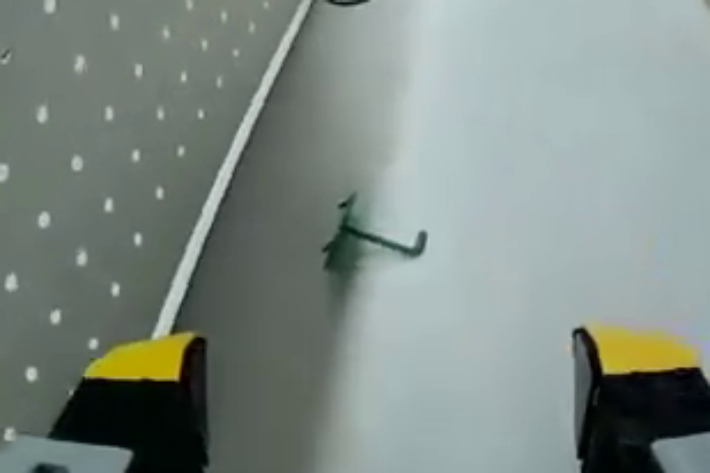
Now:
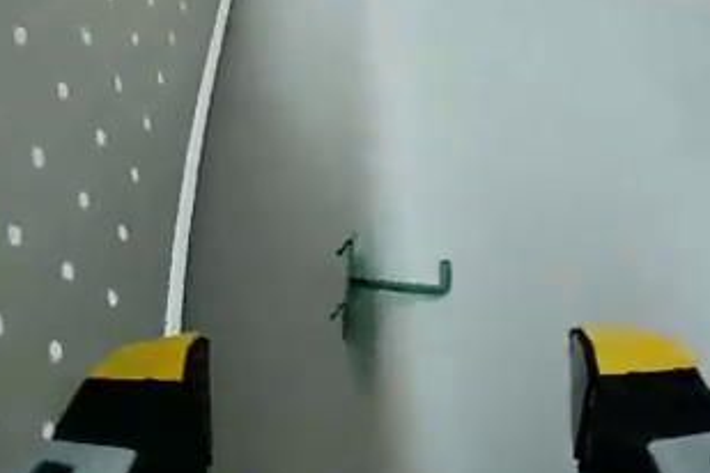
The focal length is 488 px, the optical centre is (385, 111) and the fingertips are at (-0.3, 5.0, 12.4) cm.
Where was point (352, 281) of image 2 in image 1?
[344, 228]
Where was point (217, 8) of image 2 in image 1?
[289, 21]
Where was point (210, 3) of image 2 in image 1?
[287, 10]
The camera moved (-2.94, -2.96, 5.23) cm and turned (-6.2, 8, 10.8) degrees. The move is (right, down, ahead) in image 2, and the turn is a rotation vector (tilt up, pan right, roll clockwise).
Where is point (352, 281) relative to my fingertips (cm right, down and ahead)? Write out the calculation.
In image 1: (344, 228)
Lens distortion: small
Without the rotation = (344, 228) rotated by (6.2, -8, -10.8) degrees = (294, 187)
Parallax in y = 187 - 281 = -94 px
Pixels from centre = 187 - 111 = 76 px
Depth = (focal length × move down - pixels from centre × move ahead) / parallax = (488 × (-2.96) - 76 × 5.23) / (-94) = (-1444.48 - 397.48) / (-94) = -1841.96 / (-94) = 19.6 cm
Right of the camera ≈ -1.4 cm
Down from the camera ≈ 7.1 cm
From the fingertips = (right, down, depth) - fingertips = (-1.4, 7.1, 19.6) - (-0.3, 5.0, 12.4) = (-1.1, 2.1, 7.2) cm
If I closed now, would that point be between the fingertips? no
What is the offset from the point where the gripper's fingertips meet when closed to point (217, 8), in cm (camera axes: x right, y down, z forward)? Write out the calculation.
In image 1: (289, 21)
Lens distortion: too large to triangulate
Estimated depth ≈ 29.0 cm
Right of the camera ≈ -10.6 cm
Down from the camera ≈ -6.5 cm
From the fingertips = (right, down, depth) - fingertips = (-10.6, -6.5, 29.0) - (-0.3, 5.0, 12.4) = (-10.3, -11.5, 16.6) cm
If I closed now, would that point be between the fingertips? no
